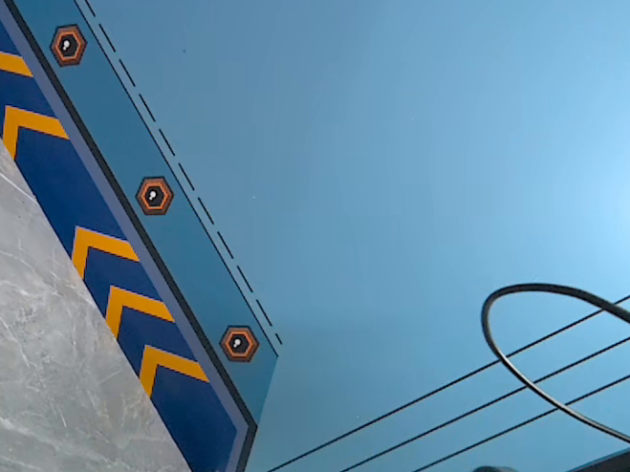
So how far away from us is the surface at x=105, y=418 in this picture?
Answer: 59.2 cm
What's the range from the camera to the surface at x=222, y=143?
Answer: 75.6 cm
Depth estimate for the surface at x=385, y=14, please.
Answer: 73.8 cm
